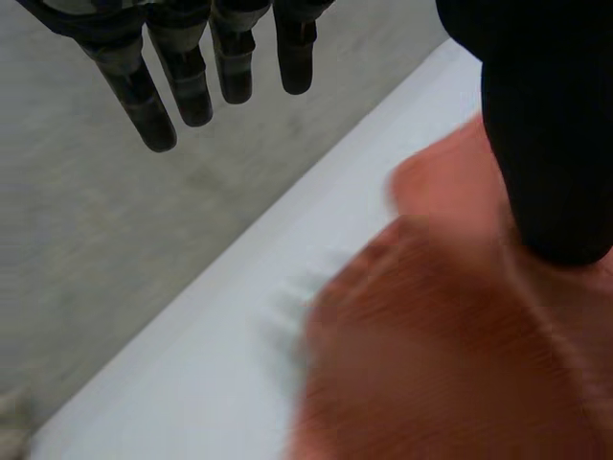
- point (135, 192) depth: 20.7 inches
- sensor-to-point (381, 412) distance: 5.9 inches
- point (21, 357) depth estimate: 18.5 inches
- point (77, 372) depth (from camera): 19.6 inches
